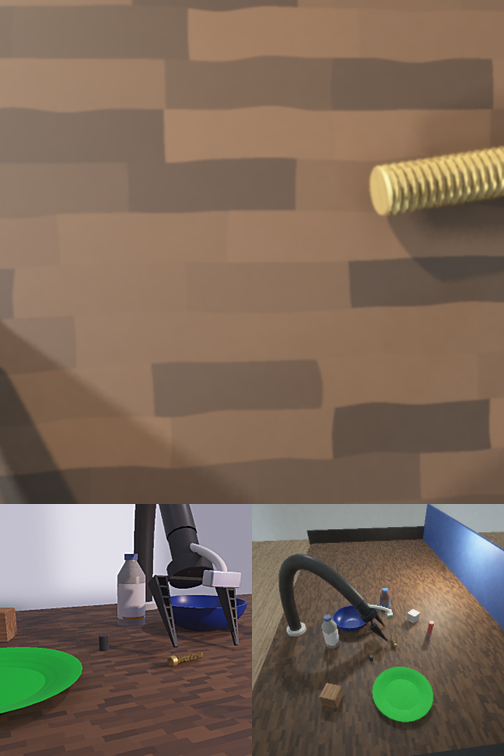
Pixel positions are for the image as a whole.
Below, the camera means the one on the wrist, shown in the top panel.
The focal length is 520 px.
> Does reaching the bolt at column 469, row 176 mean moving the hand left or right?
For the bolt at column 469, row 176, it's right.
